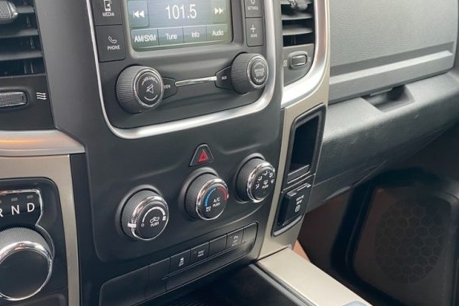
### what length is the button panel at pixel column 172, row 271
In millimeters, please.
168

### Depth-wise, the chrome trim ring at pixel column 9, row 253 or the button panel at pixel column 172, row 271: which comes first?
chrome trim ring

